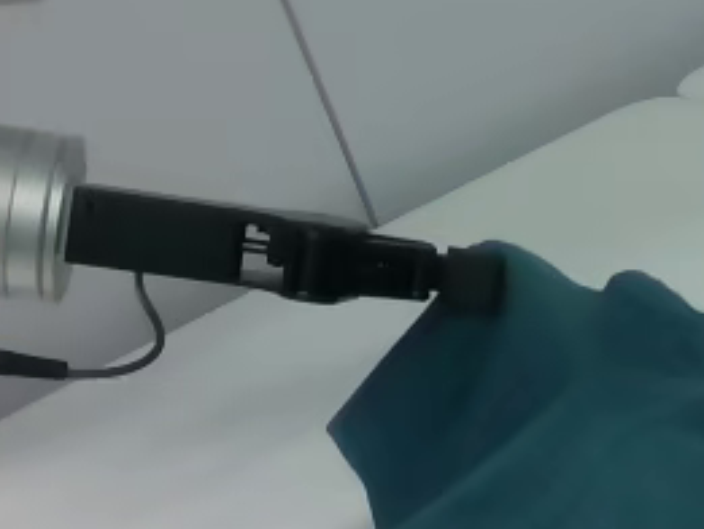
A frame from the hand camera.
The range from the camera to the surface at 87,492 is 70.1 cm.
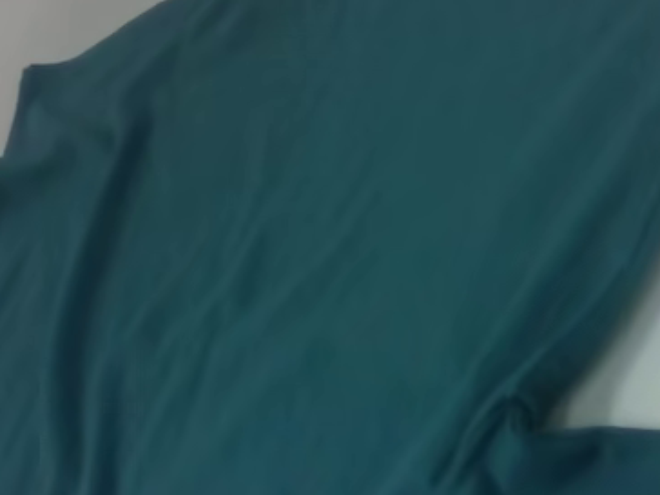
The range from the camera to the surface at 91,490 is 43.4 cm.
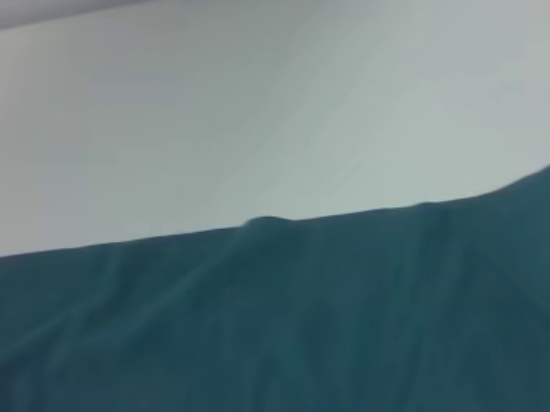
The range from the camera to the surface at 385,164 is 53.9 cm.
